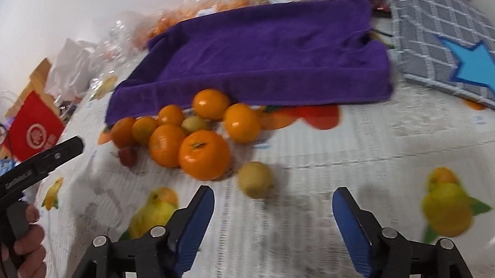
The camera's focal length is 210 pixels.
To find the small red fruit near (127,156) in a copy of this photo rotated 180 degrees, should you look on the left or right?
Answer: right
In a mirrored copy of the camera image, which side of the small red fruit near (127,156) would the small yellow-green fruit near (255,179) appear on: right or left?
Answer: left
